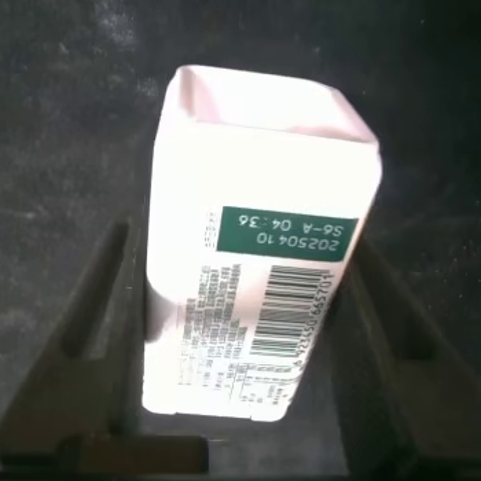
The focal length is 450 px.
How wide is the white carton, for grasping purposes in inches? Reply in plain English.

Just about 1.7in.

Compute the depth of the white carton in camera coordinates. (Unit: inches) Reply in plain English.

It's roughly 3.4in from the lens.

